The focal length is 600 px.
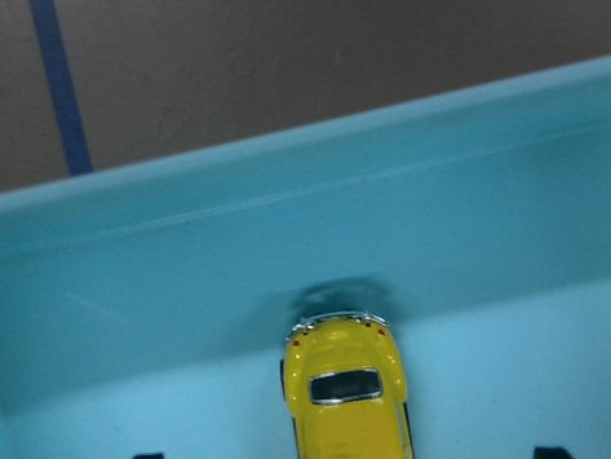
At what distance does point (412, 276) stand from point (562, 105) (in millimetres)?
82

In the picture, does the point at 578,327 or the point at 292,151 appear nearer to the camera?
the point at 292,151

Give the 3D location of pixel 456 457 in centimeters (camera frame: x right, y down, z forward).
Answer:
(6.2, 9.3, 24.1)

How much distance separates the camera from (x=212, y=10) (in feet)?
0.799

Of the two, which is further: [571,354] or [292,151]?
[571,354]

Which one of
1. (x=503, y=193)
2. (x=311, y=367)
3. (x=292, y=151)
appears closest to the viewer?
(x=292, y=151)

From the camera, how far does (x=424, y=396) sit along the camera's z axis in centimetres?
23.8

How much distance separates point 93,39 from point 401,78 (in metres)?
0.126

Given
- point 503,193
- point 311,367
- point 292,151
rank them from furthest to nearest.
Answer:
point 503,193 → point 311,367 → point 292,151

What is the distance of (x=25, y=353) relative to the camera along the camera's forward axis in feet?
0.787

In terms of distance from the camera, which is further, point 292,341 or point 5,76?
point 5,76

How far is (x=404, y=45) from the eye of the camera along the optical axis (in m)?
0.240

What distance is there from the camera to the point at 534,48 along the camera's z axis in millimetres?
237

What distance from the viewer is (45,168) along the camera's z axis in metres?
0.245

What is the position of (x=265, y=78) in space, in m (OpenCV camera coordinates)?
(-0.016, -0.061, 0.242)

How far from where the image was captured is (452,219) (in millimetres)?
231

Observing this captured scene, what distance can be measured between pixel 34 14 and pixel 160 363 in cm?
15.2

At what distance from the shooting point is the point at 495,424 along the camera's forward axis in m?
0.240

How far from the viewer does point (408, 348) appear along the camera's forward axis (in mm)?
235

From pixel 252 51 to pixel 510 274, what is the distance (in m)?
0.136

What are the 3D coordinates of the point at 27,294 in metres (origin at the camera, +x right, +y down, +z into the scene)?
(-0.112, 0.026, 0.240)

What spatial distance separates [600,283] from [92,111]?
0.702 feet

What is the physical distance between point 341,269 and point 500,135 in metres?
0.078
